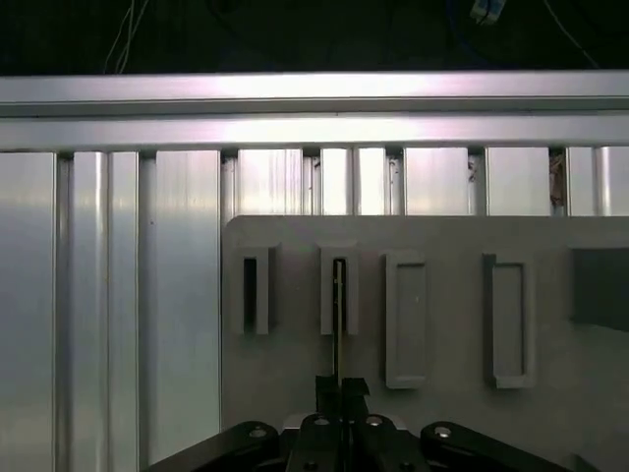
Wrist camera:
the point at (274, 295) to the grey fixture plate at (442, 236) straight line - 8.1 centimeters
more distant: the point at (310, 297) or the point at (284, 47) - the point at (284, 47)
3D dist the point at (251, 353) to the point at (284, 47) - 102.7 centimeters
